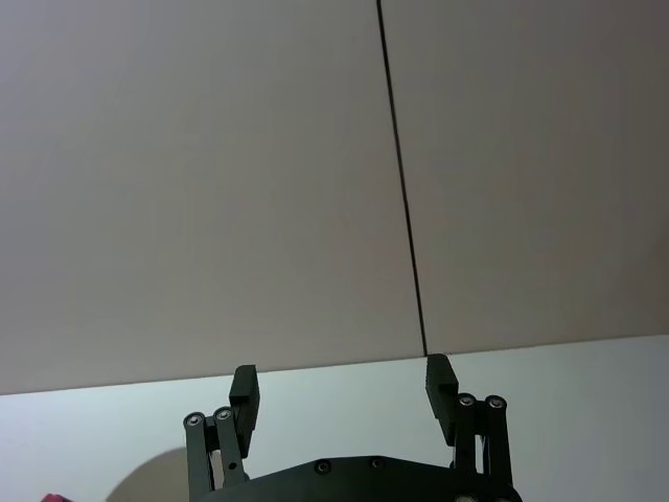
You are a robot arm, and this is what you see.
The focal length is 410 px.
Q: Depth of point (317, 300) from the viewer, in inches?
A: Approximately 19.9 in
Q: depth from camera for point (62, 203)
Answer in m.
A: Approximately 0.490 m
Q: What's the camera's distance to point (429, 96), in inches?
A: Approximately 15.8 in
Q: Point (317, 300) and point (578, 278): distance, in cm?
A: Approximately 29.9 cm
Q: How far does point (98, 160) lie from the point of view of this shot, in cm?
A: Approximately 46.4 cm
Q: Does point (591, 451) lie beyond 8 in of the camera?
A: Yes
